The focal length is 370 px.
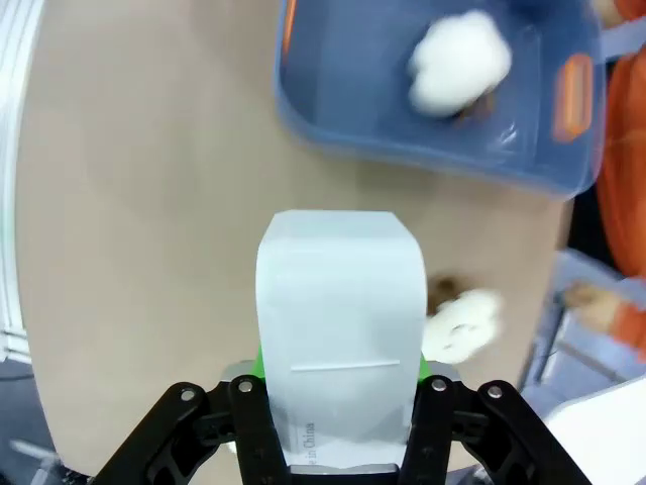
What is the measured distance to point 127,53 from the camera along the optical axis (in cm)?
24.5

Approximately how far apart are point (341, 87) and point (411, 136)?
0.074m

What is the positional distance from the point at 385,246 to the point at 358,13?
263 mm

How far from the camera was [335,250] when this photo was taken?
9.2cm

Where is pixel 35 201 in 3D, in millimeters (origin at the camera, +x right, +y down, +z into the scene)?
(-260, -43, 256)

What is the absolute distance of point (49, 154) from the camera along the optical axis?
0.250 m

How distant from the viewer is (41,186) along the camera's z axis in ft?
0.836

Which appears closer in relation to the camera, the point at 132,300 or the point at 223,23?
the point at 223,23

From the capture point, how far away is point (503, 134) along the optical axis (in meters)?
0.321

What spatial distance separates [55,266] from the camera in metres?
0.273

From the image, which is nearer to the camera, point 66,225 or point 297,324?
point 297,324

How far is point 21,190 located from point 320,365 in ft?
1.073

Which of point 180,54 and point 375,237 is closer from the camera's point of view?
point 375,237

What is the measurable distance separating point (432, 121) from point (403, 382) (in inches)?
10.44

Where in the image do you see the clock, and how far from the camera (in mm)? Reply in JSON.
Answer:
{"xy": [342, 304], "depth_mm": 91}

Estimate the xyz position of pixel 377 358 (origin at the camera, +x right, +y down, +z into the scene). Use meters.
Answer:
(0.014, 0.029, 0.095)

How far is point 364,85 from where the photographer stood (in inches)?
11.09

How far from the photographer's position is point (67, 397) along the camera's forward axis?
0.301 metres
